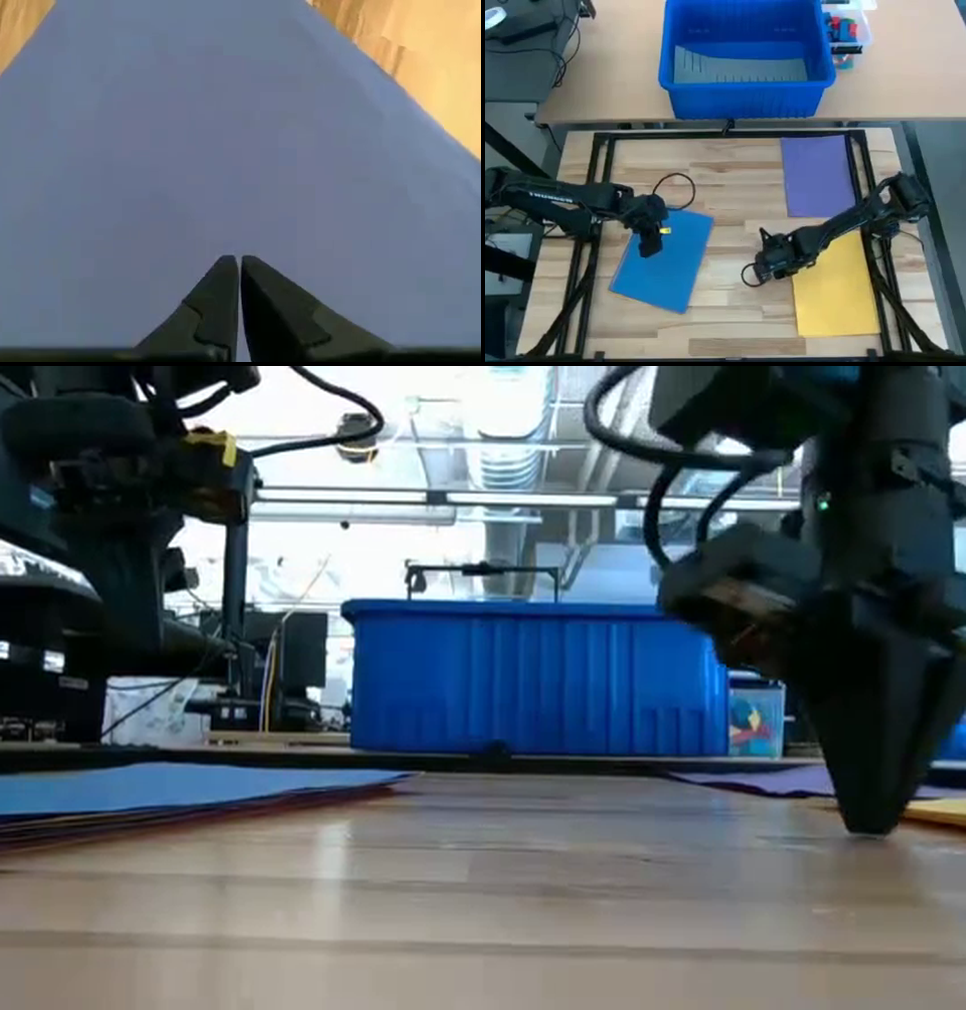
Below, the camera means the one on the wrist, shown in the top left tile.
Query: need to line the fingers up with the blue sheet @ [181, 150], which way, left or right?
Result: Left
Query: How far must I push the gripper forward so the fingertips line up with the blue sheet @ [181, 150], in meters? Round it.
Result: Roughly 0.09 meters
